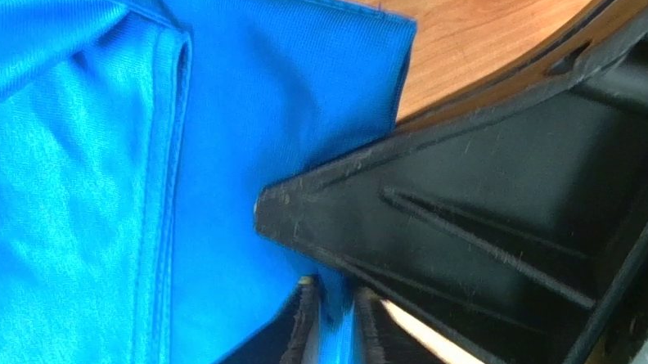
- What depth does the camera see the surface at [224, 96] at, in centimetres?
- 15.2 centimetres
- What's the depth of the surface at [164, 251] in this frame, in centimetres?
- 15.7 centimetres
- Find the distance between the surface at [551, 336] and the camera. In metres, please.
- 0.111 metres
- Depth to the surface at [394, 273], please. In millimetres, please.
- 125 millimetres
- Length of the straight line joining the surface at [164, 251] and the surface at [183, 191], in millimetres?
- 19 millimetres
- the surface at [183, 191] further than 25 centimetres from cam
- no
